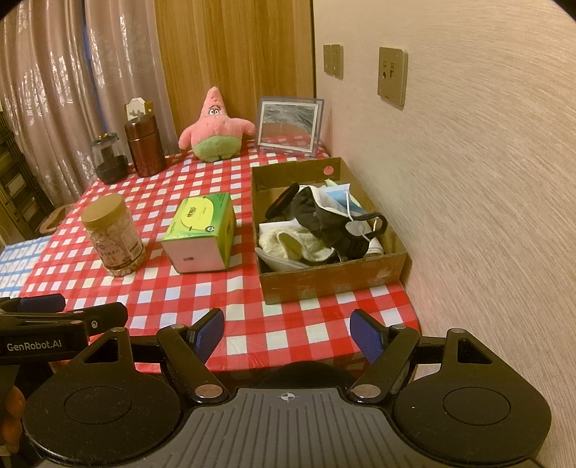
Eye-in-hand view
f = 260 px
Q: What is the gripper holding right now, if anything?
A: Nothing, it is empty
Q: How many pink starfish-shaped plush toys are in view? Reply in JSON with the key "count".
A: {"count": 1}
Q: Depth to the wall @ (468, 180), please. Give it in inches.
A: 8.6
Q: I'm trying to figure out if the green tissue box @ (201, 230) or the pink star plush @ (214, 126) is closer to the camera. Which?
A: green tissue box
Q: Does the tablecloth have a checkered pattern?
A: Yes, it does
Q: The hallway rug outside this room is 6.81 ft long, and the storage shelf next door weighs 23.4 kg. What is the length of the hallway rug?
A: 6.81 ft
